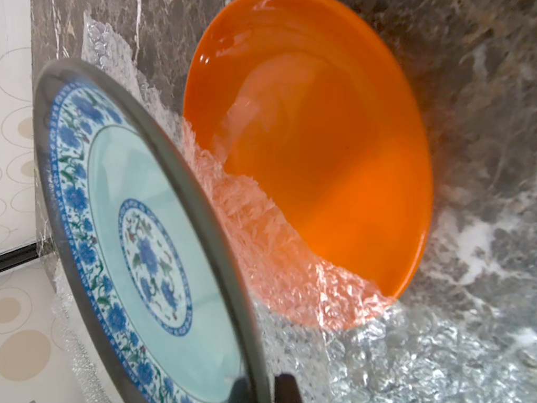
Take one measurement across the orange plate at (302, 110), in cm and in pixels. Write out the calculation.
Real size ≈ 12.7 cm
Edges: (213, 20), (430, 221)
Size in pixels = √((430 - 213)² + (221 - 20)²) = 296 px
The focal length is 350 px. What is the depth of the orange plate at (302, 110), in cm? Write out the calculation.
Distance = focal length × real size / size in pixels = 350 × 12.7 / 296 = 15.0 cm
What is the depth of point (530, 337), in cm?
12.7
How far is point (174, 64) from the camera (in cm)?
23.8
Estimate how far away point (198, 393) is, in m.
0.129
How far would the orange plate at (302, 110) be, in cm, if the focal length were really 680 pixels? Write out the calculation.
Distance = focal length × real size / size in pixels = 680 × 12.7 / 296 = 29.2 cm
